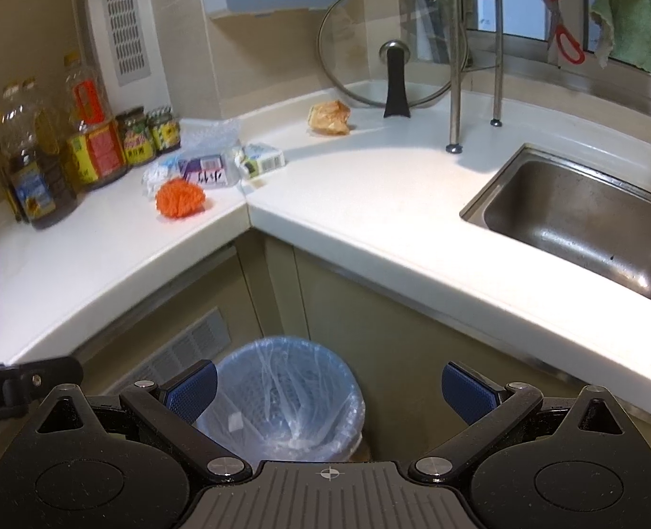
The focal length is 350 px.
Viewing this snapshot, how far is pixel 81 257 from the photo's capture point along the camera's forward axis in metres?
0.410

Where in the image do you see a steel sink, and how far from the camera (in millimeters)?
(587, 216), 559 millimeters

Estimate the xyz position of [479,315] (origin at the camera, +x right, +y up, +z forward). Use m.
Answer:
(0.137, -0.044, 0.293)

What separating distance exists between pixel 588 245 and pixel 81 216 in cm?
97.2

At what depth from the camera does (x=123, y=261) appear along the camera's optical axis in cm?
38.3

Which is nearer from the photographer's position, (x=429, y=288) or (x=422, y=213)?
(x=429, y=288)

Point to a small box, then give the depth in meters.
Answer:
[261, 159], 0.520 meters

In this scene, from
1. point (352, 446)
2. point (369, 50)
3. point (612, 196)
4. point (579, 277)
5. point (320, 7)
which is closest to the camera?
point (579, 277)

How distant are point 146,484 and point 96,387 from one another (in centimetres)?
45.0

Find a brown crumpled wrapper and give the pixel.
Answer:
(330, 118)

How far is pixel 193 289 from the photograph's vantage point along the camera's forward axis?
468mm

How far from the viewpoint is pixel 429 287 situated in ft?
1.048

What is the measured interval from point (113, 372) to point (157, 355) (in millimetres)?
71

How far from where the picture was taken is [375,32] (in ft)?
2.574

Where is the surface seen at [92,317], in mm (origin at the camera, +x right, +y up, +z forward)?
(-262, -57, 335)

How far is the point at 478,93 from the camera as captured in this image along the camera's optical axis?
0.712m

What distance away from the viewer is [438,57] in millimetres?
751

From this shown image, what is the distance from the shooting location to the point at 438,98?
77.6cm

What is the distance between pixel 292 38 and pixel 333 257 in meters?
0.548

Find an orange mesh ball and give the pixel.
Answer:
(181, 198)

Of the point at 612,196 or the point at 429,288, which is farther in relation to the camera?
the point at 612,196
